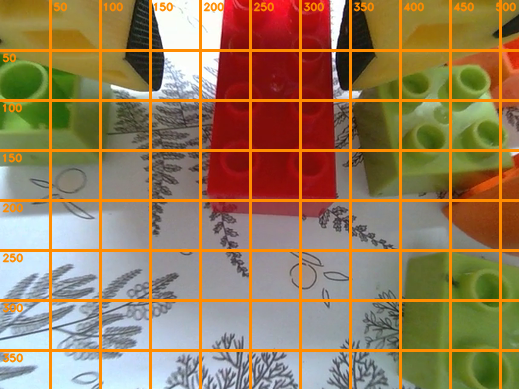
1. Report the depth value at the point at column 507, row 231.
86mm.
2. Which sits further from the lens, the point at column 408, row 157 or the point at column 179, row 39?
The point at column 179, row 39.
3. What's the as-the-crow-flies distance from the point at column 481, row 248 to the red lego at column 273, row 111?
73mm.
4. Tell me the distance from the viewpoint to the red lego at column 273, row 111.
86mm.
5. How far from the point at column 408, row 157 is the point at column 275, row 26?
52mm.
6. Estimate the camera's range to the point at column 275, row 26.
94mm.
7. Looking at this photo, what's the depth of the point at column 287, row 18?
95mm.
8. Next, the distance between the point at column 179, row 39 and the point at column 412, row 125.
81mm.
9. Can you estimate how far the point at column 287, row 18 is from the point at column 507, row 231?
83mm.
